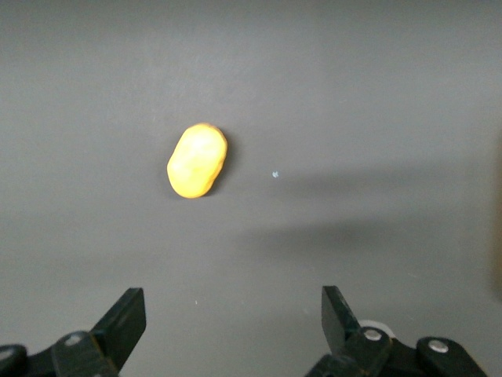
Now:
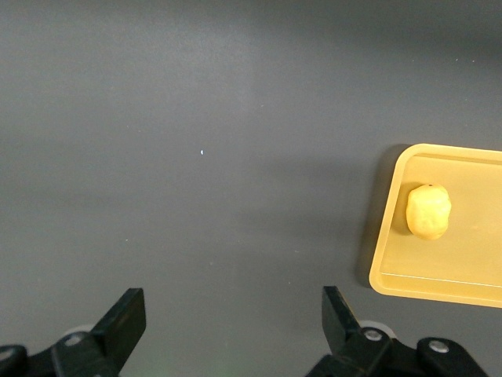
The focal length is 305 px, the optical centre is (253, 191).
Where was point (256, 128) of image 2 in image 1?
[339, 130]
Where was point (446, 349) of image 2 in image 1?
on the gripper
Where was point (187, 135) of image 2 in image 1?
[253, 157]
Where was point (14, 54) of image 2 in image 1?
[37, 104]
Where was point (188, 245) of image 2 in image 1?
[274, 293]
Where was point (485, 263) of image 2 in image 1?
out of view
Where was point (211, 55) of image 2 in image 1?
[269, 53]
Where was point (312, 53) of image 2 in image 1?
[395, 24]
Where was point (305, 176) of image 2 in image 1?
[409, 177]
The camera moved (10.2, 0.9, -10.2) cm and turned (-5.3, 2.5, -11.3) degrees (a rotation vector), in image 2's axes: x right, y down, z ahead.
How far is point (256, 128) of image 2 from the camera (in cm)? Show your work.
Match in image 1: (339, 130)
Lens distortion: small
Without the rotation = (339, 130) rotated by (5.3, -2.5, 11.3) degrees = (340, 118)
Parallax in x = 340 − 256 = 84 px
Pixels from centre = 340 − 253 = 87 px
Depth = (focal length × move right − pixels from centre × move ahead) / parallax = (305 × 10.2 − 87 × (-10.2)) / 84 = (3111 − (-887.4)) / 84 = 3998.4 / 84 = 47.6 cm
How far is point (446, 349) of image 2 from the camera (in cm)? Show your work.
Match in image 1: it moves with the camera, so can't triangulate
Depth by eye ≈ 9.4 cm
